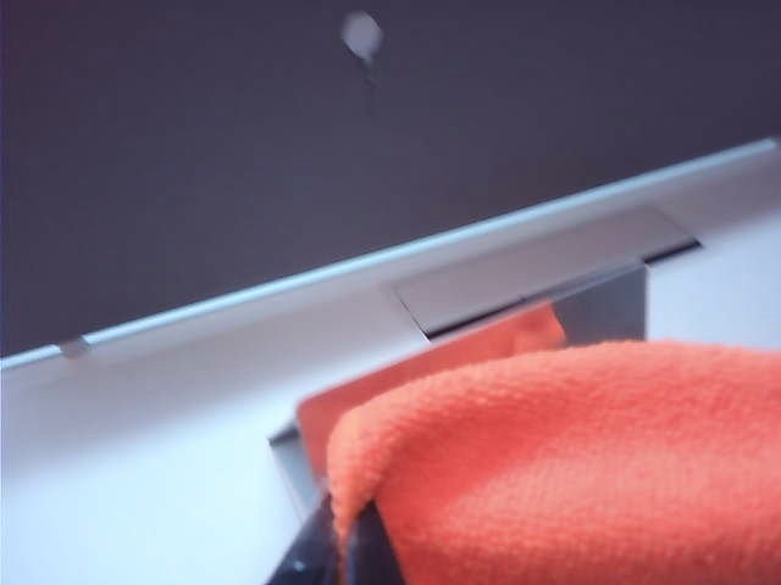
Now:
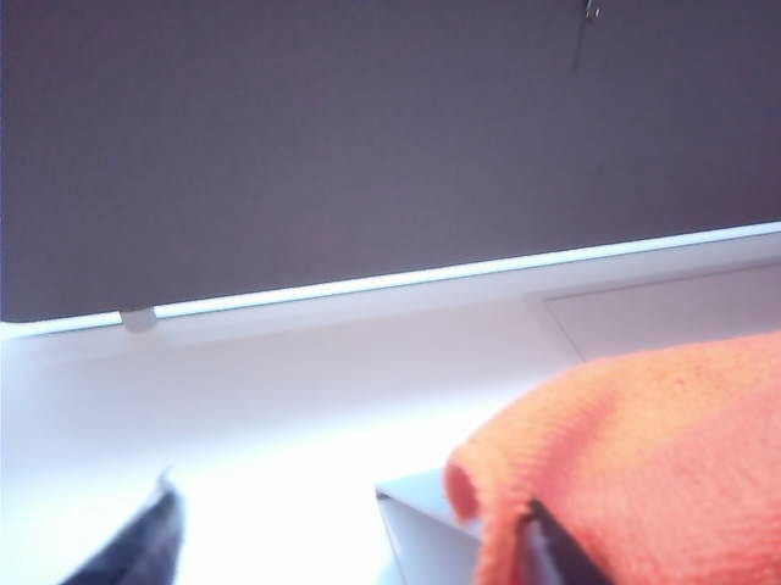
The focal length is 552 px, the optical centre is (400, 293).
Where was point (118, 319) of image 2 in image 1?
[58, 351]
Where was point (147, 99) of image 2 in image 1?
[54, 188]
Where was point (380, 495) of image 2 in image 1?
[271, 442]
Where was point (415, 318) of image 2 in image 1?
[295, 315]
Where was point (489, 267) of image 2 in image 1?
[350, 266]
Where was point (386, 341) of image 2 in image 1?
[272, 335]
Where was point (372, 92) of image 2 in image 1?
[224, 158]
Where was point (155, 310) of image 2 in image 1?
[86, 339]
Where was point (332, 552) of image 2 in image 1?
[239, 484]
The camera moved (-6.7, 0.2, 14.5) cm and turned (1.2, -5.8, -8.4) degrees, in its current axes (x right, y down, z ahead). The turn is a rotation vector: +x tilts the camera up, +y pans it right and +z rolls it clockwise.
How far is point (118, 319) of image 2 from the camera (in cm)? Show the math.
Same point in image 1: (58, 351)
Lens distortion: small
With the camera's turn undone = (58, 351) rotated by (-1.2, 5.8, 8.4) degrees = (125, 315)
Shift in x = 125 - 118 = 7 px, too small to triangulate
Depth by eye ≈ 43.0 cm
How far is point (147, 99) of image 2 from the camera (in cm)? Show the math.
Same point in image 1: (54, 188)
Lens distortion: small
With the camera's turn undone = (54, 188) rotated by (-1.2, 5.8, 8.4) degrees = (145, 163)
Shift in y = 163 - 99 = 64 px
Pixels from centre = 163 - 293 = -130 px
Depth = (focal length × move down - pixels from centre × move ahead) / shift = (552 × 0.2 - (-130) × 14.5) / 64 = (110.4 - (-1885)) / 64 = 1995.4 / 64 = 31.2 cm
